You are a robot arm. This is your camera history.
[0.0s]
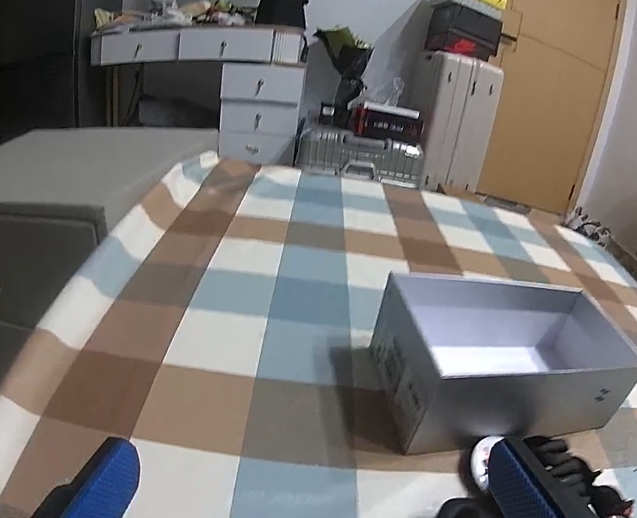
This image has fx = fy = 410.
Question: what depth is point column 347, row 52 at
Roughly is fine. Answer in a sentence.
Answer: In camera coordinates, point column 347, row 52 has a depth of 173 centimeters.

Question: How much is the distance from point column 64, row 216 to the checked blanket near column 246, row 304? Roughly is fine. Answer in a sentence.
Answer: The 3D distance between point column 64, row 216 and the checked blanket near column 246, row 304 comes to 21 centimeters.

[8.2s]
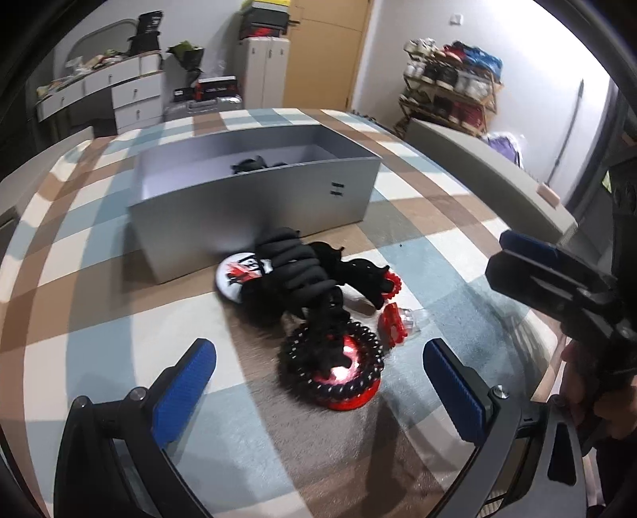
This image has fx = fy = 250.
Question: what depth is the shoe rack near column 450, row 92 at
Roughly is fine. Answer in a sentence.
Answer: Measured from the camera, the shoe rack near column 450, row 92 is 102 centimeters away.

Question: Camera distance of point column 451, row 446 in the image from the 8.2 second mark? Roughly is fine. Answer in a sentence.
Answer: The image puts point column 451, row 446 in the image from the 8.2 second mark at a depth of 10 centimeters.

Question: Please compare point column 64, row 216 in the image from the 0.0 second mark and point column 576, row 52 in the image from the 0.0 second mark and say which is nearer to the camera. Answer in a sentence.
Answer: Of point column 64, row 216 in the image from the 0.0 second mark and point column 576, row 52 in the image from the 0.0 second mark, the one in front from the camera's view is point column 64, row 216 in the image from the 0.0 second mark.

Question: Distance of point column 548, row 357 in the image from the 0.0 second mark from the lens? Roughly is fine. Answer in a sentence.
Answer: The camera sees point column 548, row 357 in the image from the 0.0 second mark at a depth of 31 centimeters.

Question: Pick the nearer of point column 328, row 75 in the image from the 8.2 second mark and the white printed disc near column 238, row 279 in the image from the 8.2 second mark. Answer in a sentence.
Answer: Between point column 328, row 75 in the image from the 8.2 second mark and the white printed disc near column 238, row 279 in the image from the 8.2 second mark, the one more in the foreground is the white printed disc near column 238, row 279 in the image from the 8.2 second mark.

